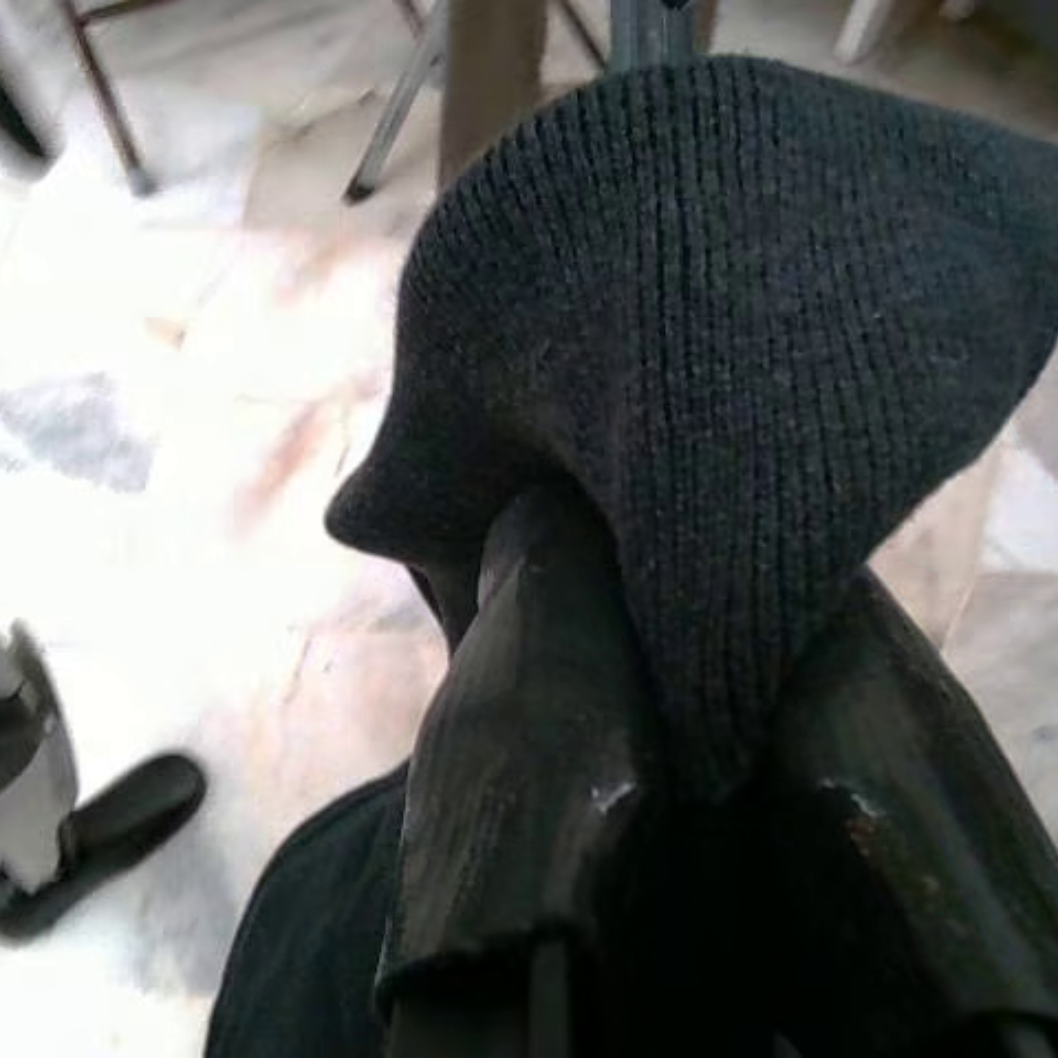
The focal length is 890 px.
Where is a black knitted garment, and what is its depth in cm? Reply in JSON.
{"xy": [748, 296], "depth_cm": 5.9}
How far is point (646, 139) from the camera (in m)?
0.063
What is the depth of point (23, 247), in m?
1.044
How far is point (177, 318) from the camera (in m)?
0.997
